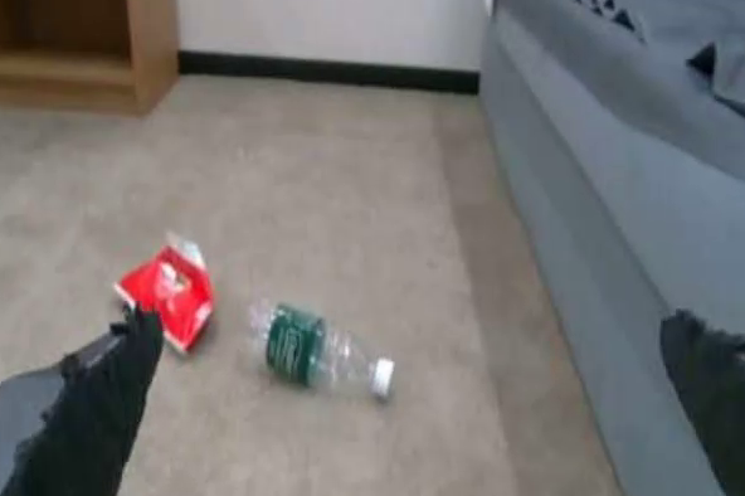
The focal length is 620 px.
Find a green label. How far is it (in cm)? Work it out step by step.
Location: (295, 339)
Endpoints: (268, 337), (320, 353)
Apparent size = sqrt((320 - 268)**2 + (353 - 337)**2) = 54 px
Physical size ~ 6.1 cm
Depth = focal length * physical size / apparent size = 620 * 6.1 / 54 = 70.0 cm
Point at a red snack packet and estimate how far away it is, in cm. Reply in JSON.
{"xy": [169, 285], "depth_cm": 78.9}
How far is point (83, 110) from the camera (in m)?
1.382
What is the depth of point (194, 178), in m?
1.151
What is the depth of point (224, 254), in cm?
94.5
